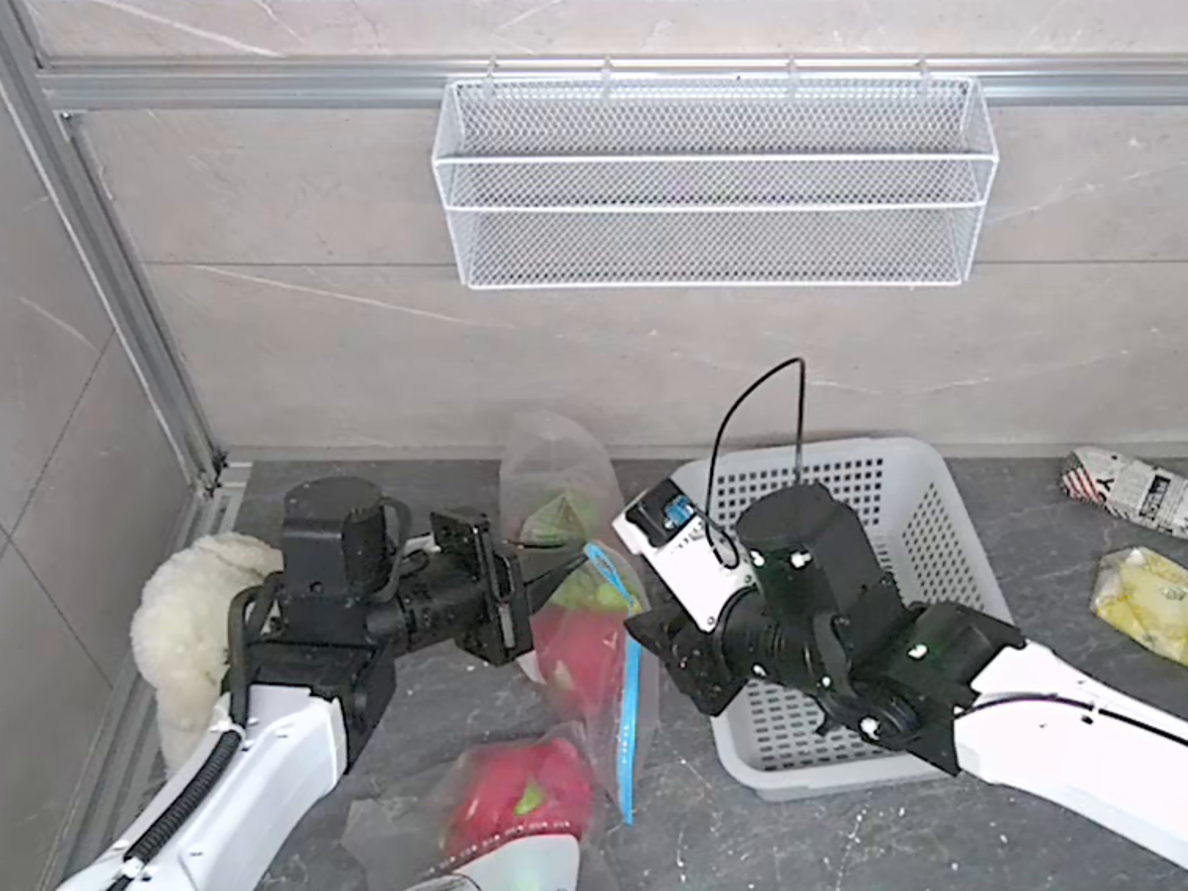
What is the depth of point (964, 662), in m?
0.60
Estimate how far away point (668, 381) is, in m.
1.20
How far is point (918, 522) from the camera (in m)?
1.10
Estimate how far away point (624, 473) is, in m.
1.22
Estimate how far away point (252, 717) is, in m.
0.59
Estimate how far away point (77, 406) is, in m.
1.04
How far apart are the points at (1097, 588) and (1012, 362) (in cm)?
25.2
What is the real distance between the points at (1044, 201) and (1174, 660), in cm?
43.6
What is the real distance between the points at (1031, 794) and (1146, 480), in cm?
68.1
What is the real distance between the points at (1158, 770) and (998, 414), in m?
0.76
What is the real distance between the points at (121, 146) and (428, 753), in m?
0.59
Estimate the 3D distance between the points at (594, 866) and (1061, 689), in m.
0.43
